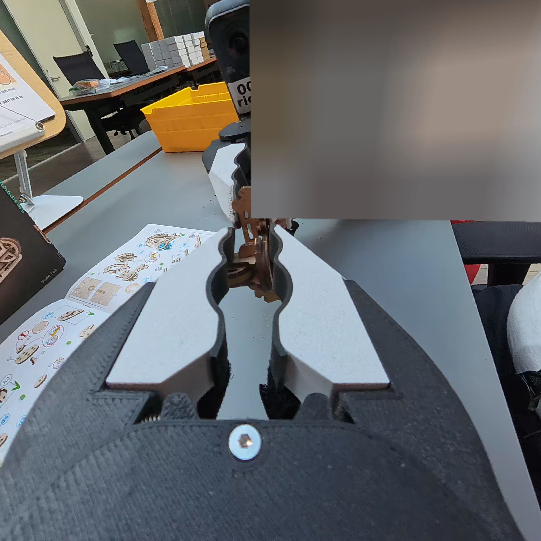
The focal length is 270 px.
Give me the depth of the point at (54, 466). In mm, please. ~51 mm.
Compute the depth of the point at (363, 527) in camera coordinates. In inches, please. ~1.8 in.
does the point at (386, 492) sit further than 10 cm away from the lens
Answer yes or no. No.
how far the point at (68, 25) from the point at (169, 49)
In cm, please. ~274.9 cm.
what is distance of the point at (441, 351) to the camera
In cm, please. ~21.2 cm.
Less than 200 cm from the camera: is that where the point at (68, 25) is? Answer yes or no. No.
